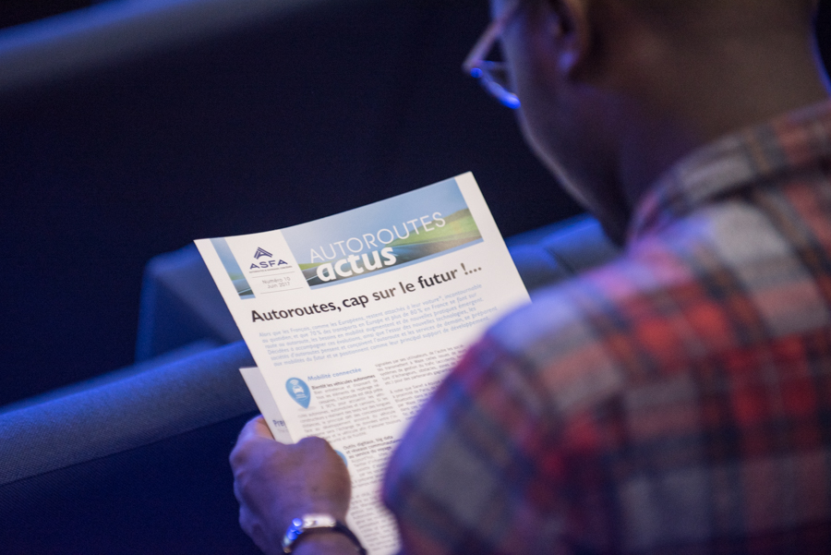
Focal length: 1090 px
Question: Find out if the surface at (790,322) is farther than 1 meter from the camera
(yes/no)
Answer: No

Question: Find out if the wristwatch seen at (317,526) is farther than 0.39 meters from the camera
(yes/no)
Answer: Yes

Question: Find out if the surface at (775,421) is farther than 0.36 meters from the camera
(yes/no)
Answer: Yes

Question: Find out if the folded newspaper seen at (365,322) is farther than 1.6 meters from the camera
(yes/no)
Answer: No

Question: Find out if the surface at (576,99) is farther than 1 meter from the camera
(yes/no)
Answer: No

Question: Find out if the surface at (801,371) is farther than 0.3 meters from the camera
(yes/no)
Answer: Yes

